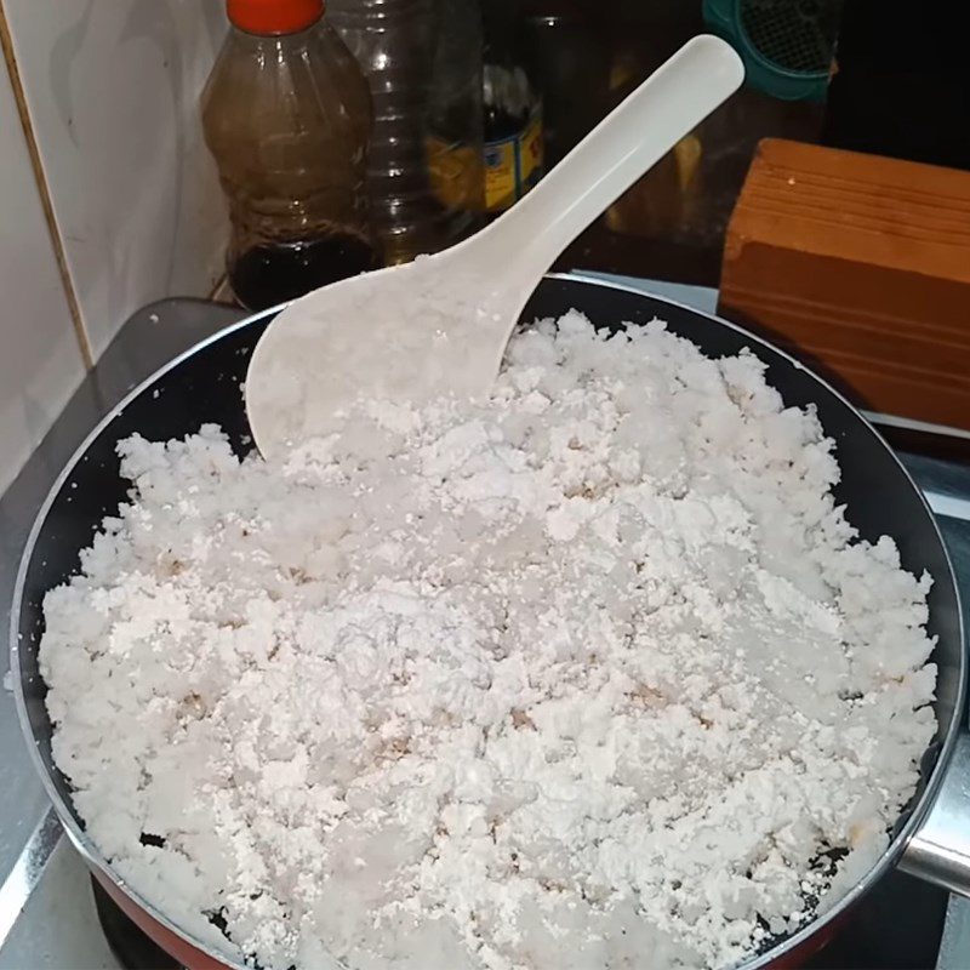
> If I'm looking through this camera, how far away is the white plastic spoon? No need to be exact.
60 centimeters
> Taking depth into account, what's the distance between the spoon handle @ column 611, row 160 and the white plastic spoon @ column 468, row 279? No need to be exact.
6 centimeters
